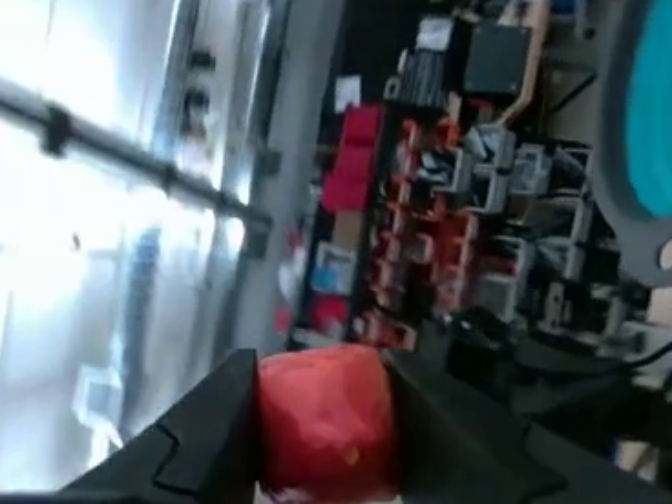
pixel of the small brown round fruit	Can't see any small brown round fruit.
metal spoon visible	NO.
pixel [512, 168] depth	7.0 feet.
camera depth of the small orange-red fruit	0.3 feet.
